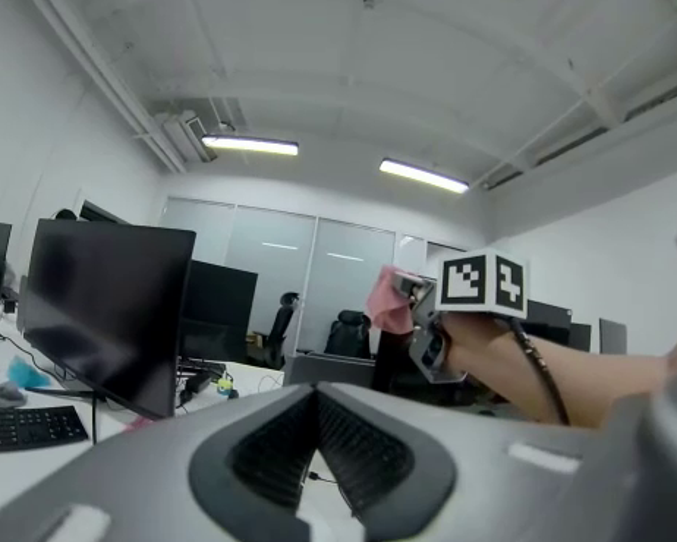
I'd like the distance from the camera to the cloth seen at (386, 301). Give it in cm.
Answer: Close to 37 centimetres.
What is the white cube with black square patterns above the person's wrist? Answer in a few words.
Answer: a fiducial marker cube
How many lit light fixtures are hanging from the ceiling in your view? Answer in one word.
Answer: two
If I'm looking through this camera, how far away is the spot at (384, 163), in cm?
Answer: I'd say 243 centimetres.
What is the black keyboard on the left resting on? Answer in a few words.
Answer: a white desk
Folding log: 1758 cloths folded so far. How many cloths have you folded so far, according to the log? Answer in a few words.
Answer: 1758 cloths
